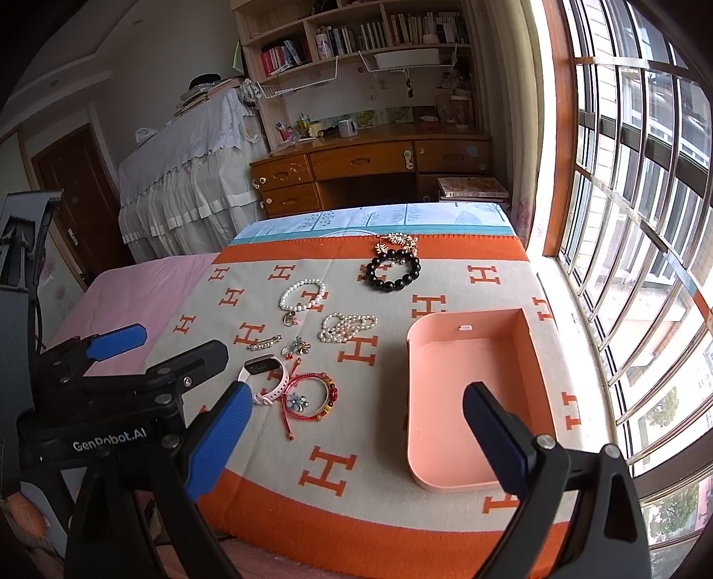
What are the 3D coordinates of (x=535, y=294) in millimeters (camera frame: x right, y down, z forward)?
(252, -17, 327)

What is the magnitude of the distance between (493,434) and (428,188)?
1222 millimetres

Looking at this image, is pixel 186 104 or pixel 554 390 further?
pixel 186 104

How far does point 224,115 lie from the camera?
1.098 meters

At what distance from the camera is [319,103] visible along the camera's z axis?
1342 mm

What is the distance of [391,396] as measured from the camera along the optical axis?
0.274 metres

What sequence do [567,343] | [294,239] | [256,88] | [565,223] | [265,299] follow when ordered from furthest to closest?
1. [256,88]
2. [565,223]
3. [567,343]
4. [294,239]
5. [265,299]

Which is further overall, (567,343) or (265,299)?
(567,343)

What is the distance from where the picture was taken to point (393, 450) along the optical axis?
0.757ft

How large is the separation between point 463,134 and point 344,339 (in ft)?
3.490

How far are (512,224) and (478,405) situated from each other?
2.811 feet

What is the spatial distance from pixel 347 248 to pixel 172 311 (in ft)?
2.006

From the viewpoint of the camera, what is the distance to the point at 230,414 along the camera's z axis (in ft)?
0.286

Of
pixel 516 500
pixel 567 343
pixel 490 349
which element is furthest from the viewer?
pixel 567 343

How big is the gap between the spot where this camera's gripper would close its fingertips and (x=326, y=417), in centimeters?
16.5

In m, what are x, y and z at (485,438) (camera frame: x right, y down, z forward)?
(0.046, 0.048, 0.082)

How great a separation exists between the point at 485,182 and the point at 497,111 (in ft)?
1.143

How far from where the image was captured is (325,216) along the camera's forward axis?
634mm

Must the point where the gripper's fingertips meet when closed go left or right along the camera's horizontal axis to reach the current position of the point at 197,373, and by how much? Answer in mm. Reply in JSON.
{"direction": "left", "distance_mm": 80}

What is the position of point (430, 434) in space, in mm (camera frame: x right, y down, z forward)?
(69, 121, 232)

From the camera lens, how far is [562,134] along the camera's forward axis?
21.84 inches

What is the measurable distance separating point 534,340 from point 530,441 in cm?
26.8

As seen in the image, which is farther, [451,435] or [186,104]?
[186,104]

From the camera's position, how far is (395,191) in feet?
4.222

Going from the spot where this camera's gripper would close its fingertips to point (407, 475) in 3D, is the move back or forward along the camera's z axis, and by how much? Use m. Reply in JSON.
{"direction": "forward", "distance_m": 0.081}

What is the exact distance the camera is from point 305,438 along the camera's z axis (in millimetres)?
255

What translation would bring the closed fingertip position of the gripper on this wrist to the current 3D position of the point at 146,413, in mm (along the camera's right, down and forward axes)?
(-79, 3, -57)
